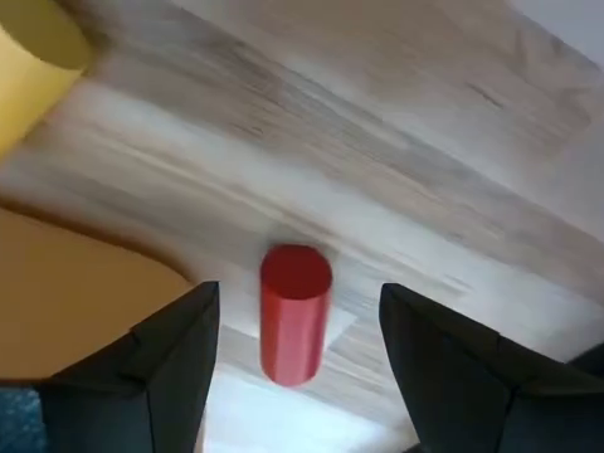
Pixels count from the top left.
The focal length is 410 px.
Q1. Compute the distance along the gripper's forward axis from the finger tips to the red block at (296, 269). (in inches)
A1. 2.3 inches

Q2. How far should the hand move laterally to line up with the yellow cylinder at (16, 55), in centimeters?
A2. left by 7.8 centimeters

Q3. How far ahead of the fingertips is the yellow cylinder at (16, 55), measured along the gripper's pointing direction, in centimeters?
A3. 2.4 centimeters

